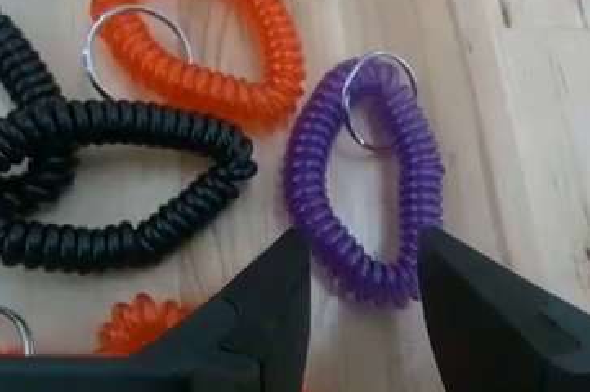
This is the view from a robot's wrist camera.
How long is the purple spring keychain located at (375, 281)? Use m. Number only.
0.056
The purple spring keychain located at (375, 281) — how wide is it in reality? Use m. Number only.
0.038
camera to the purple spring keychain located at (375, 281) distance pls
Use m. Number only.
0.115
